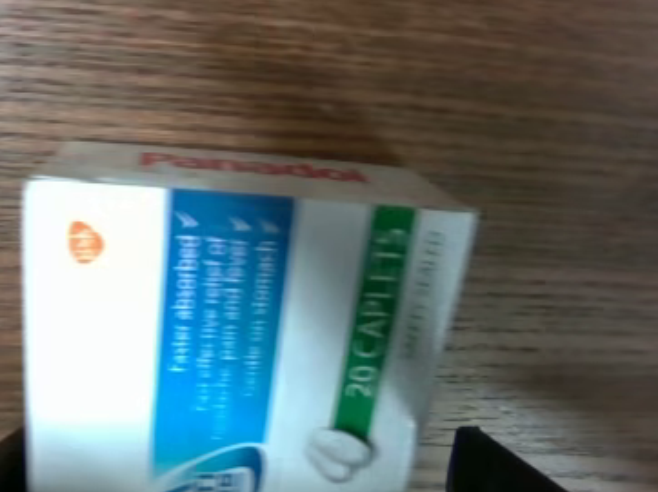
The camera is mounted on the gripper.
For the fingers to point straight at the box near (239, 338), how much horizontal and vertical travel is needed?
0 cm to the left and 3 cm up
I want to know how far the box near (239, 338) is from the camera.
7 cm
